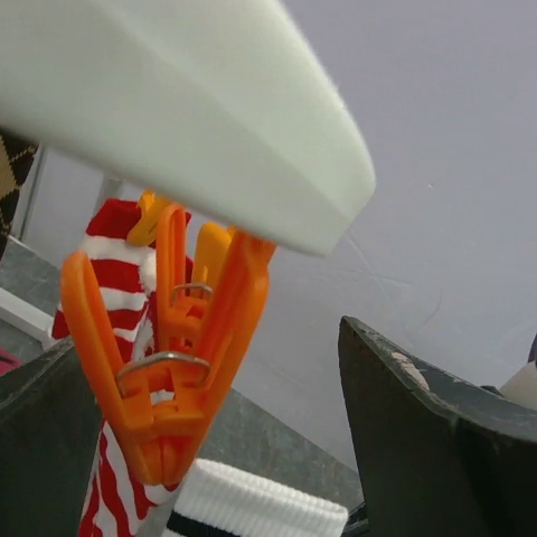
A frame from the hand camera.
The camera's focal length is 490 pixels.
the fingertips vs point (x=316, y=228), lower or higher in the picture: Lower.
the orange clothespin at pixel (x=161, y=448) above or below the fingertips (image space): Below.
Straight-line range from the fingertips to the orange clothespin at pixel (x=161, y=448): 2.0 inches.
